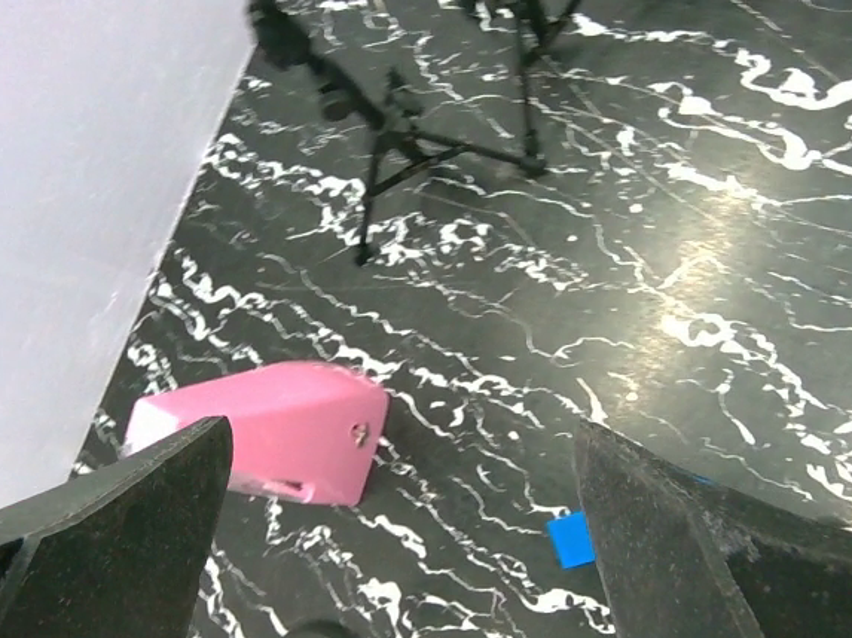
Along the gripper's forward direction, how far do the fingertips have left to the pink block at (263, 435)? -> approx. 13.0 centimetres
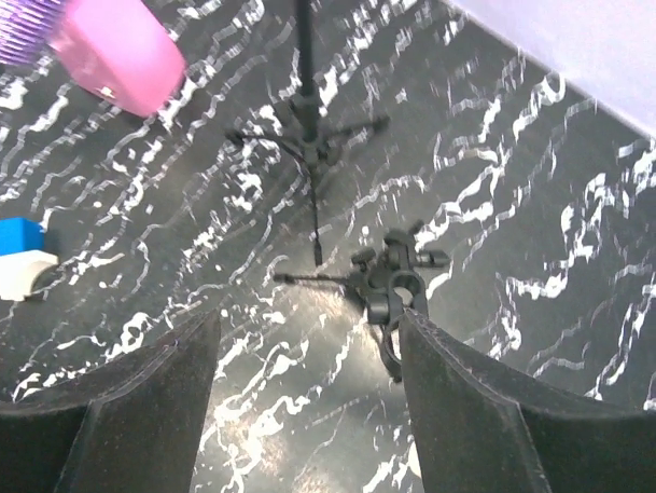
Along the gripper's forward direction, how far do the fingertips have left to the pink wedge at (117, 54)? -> approx. 33.1 centimetres
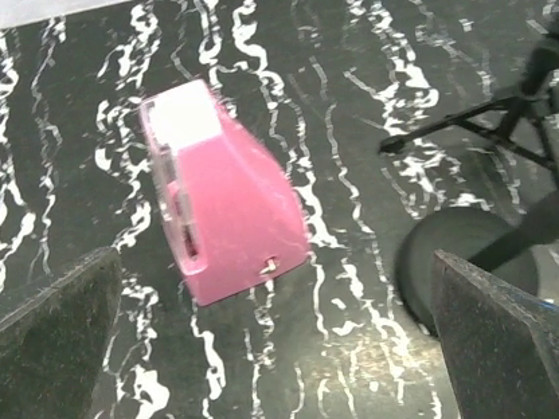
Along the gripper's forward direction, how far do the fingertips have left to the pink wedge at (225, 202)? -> approx. 12.1 centimetres
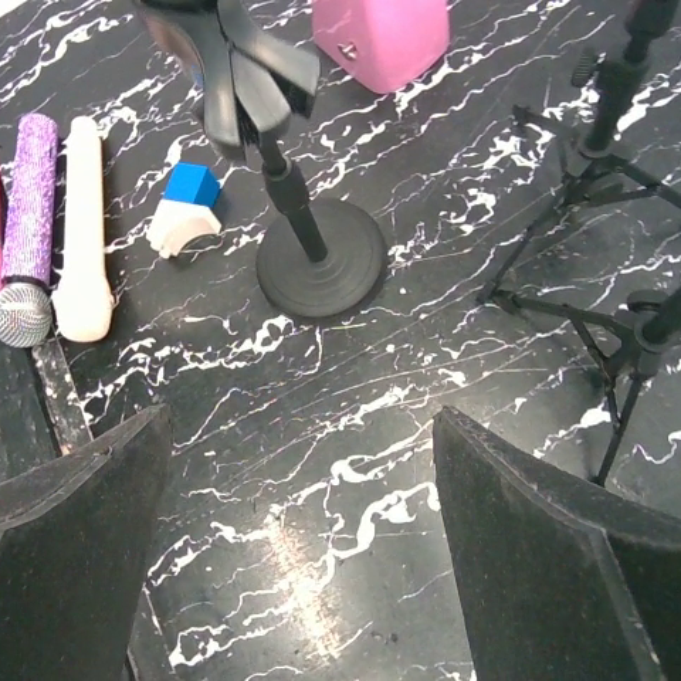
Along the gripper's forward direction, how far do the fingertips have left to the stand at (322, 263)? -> approx. 26.7 centimetres
